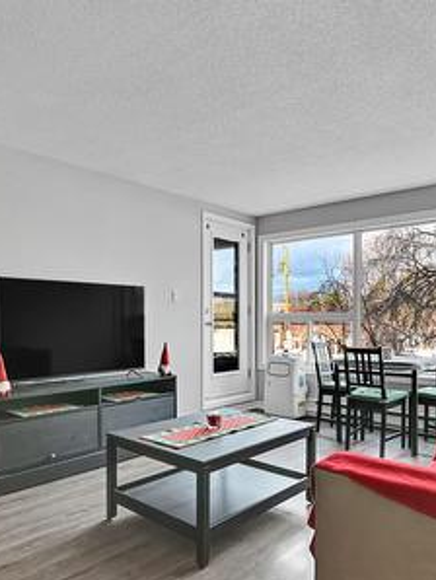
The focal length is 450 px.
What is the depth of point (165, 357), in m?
4.105
